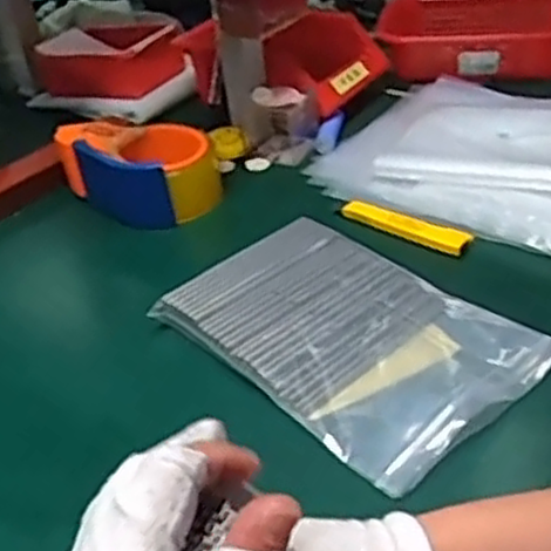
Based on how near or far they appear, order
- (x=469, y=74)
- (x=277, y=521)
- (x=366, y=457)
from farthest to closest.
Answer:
(x=469, y=74)
(x=366, y=457)
(x=277, y=521)

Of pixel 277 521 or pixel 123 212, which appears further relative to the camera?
pixel 123 212

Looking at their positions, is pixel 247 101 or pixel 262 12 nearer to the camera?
pixel 262 12

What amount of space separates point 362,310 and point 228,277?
10.8 centimetres

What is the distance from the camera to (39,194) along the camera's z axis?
32.00 inches

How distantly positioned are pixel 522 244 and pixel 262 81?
12.37 inches

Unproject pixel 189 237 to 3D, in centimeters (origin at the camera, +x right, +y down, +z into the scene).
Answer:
(-7.2, -3.2, 74.0)

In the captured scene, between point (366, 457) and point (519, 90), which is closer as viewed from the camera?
point (366, 457)

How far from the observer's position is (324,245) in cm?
64.5

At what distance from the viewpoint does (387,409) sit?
1.724 feet

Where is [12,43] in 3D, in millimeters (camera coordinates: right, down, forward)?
(-299, -263, 1003)

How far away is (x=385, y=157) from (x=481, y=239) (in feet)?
0.458

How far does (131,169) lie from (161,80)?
248mm

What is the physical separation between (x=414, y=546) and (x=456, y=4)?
77.0 centimetres

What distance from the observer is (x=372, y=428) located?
1.689 feet

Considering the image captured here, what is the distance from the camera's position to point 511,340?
0.558 meters

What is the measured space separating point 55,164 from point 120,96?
6.41 inches

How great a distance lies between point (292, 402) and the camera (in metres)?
0.541

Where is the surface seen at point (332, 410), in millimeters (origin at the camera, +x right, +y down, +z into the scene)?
(35, 83, 537)

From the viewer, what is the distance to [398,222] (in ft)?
2.263

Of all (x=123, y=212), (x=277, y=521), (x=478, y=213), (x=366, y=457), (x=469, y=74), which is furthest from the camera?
(x=469, y=74)

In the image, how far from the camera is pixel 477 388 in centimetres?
52.6

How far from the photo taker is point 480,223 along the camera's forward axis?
0.674m
